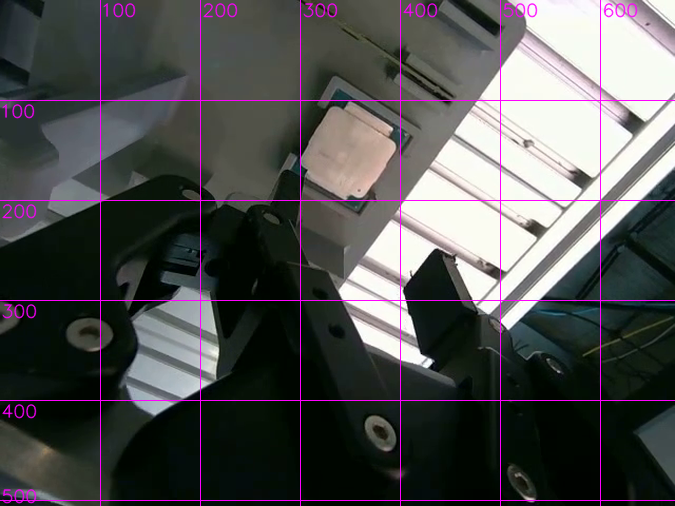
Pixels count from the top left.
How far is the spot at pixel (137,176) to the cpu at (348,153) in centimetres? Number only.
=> 11.1
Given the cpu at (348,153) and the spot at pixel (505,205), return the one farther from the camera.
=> spot at pixel (505,205)
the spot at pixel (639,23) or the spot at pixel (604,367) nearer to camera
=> spot at pixel (639,23)
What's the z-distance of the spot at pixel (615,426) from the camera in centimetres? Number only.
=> 9.5
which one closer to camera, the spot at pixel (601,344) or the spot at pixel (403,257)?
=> spot at pixel (403,257)
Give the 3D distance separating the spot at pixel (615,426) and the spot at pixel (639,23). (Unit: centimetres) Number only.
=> 22.3
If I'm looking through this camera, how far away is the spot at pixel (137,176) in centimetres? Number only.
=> 21.3
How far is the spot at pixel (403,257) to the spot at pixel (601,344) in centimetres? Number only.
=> 138.4
